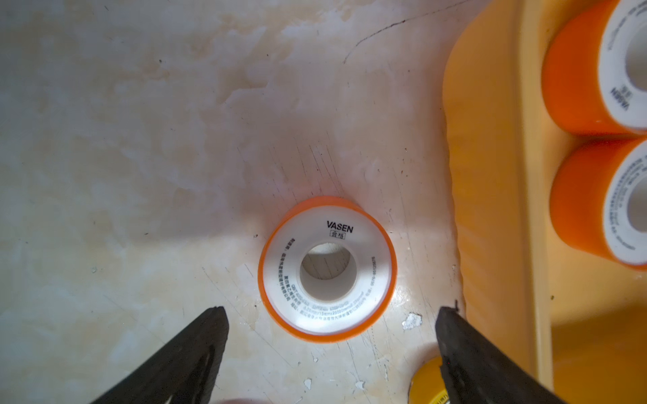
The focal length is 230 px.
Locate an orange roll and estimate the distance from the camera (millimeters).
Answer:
(327, 269), 140 millimeters

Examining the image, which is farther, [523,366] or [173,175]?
[173,175]

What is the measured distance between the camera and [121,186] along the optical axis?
0.404 ft

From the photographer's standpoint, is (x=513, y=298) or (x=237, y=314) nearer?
(x=513, y=298)

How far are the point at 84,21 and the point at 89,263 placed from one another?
118 millimetres

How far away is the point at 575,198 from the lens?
0.422ft

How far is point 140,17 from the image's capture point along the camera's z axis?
112 millimetres

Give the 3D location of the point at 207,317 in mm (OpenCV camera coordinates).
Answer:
(-45, 44, 86)

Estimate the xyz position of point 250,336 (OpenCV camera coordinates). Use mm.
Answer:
(-47, 84, 142)

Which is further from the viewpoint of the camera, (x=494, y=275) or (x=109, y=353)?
(x=109, y=353)

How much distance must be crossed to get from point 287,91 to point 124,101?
84 mm

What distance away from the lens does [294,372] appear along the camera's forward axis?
5.84 inches

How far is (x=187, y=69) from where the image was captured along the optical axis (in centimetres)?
11.7

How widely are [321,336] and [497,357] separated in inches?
3.14

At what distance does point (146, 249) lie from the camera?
12.9cm

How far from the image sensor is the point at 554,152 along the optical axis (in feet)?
0.448

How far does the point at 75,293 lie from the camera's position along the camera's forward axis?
130 millimetres

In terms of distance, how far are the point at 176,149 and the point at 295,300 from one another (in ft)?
0.325
